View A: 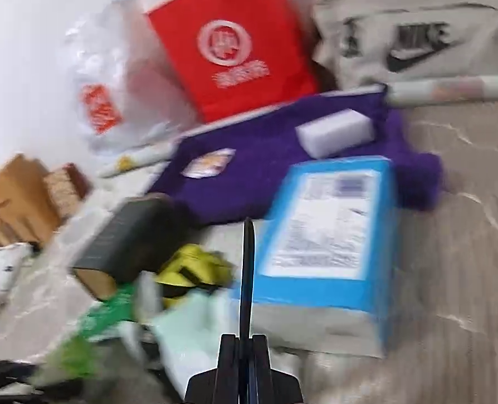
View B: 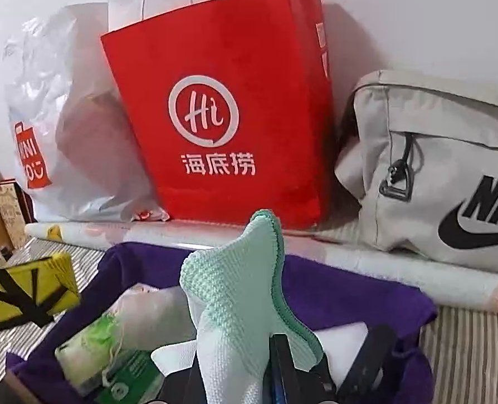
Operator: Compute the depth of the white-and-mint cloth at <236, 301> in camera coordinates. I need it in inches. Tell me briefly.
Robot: Roughly 4.3 inches.
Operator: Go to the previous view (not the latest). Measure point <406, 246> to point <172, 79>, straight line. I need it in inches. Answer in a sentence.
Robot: It's about 22.1 inches.
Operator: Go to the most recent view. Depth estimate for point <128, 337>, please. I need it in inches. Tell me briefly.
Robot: 11.1 inches, roughly.
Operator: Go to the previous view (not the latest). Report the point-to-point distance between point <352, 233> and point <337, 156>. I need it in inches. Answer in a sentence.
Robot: It's about 8.3 inches.
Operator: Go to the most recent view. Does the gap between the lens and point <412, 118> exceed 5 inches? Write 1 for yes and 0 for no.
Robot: 1
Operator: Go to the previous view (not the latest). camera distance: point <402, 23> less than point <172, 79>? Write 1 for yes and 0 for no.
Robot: 1
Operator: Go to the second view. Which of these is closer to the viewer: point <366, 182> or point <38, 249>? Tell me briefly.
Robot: Looks like point <366, 182>.
